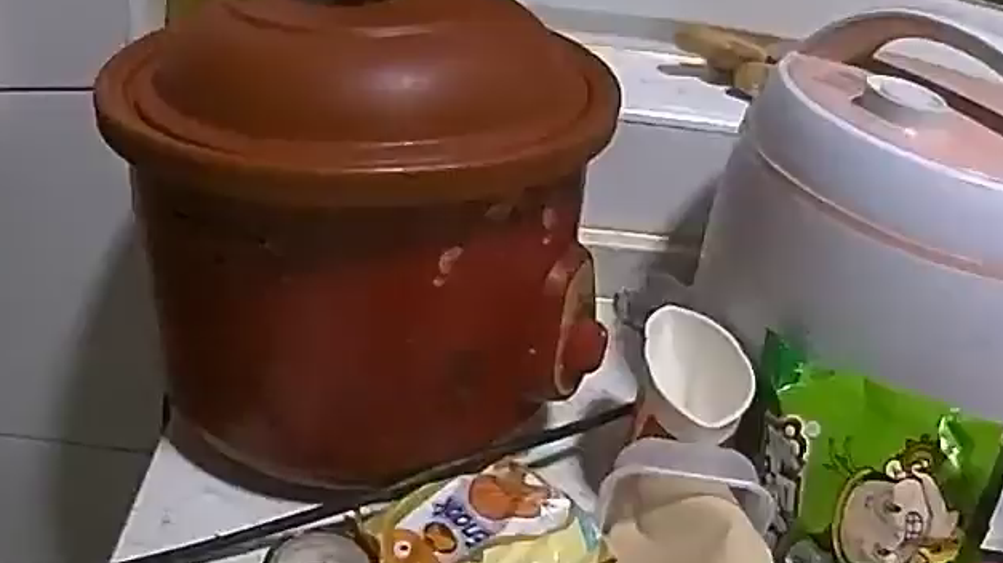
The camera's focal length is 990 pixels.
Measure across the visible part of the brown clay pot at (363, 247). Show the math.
True size ~ 19.9 cm
Edges: (150, 266), (606, 145)
Apparent size = sqrt((606 - 150)**2 + (266 - 145)**2) = 472 px
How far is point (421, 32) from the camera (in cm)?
37.6
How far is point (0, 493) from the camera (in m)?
0.817
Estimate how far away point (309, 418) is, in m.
0.426
